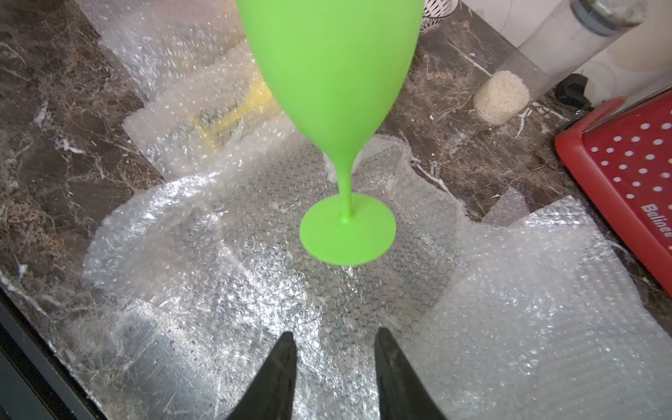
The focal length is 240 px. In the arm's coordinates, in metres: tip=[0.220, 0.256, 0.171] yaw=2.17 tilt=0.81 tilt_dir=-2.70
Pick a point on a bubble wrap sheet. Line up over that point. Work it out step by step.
Bubble wrap sheet: at (206, 258)
Where the gripper would land: (311, 315)
Error right in the picture ≈ -0.109 m
Error up in the picture ≈ 0.049 m
Picture right, in the arm's axes = (cos(yaw), sin(yaw)) = (cos(2.17), sin(2.17)) = (-0.564, 0.826)
Picture up, in the arm's axes = (-sin(yaw), cos(yaw)) = (-0.826, -0.564)
Move = error right × picture right + error up × picture up = -0.109 × (-0.564, 0.826) + 0.049 × (-0.826, -0.564) = (0.021, -0.118) m
Target = tip + move = (0.220, 0.256) + (0.021, -0.118) = (0.241, 0.138) m
Distance to move = √(0.021² + (-0.118)²) = 0.120 m
Already lined up (within 0.02 m)? 0.120 ≥ 0.02, so no
